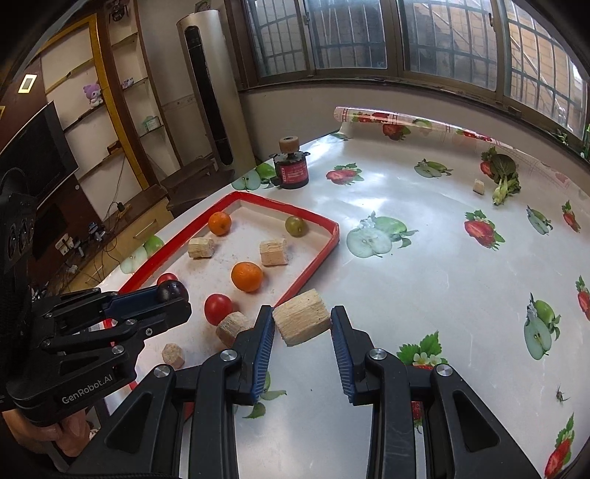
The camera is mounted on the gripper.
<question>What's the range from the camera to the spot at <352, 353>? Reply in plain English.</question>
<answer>The image puts the spot at <352, 353> at a depth of 8.0 centimetres.</answer>
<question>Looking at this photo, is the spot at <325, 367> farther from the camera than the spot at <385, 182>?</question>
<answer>Nope.</answer>
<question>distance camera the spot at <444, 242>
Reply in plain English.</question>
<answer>The camera depth at the spot at <444, 242> is 26.0 centimetres.</answer>
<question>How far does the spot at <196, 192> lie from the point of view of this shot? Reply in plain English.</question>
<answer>From the viewpoint of this photo, the spot at <196, 192> is 109.5 centimetres away.</answer>
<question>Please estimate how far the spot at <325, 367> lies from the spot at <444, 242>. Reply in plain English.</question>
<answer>Between the spot at <325, 367> and the spot at <444, 242>, the distance is 22.0 centimetres.</answer>
